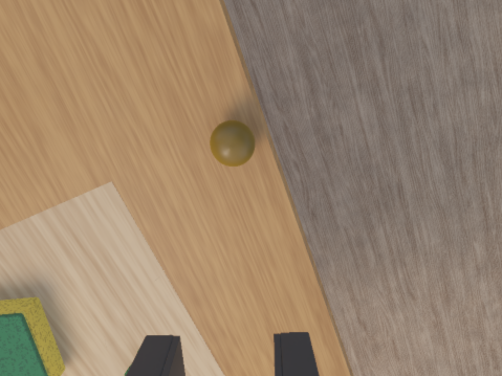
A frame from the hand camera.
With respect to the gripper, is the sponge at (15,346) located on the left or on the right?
The answer is left.
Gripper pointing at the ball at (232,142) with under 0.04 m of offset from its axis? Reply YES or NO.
YES
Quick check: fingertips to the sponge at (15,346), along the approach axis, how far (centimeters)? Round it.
28 cm along the approach axis.
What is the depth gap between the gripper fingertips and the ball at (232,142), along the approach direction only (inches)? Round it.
Approximately 11 in.
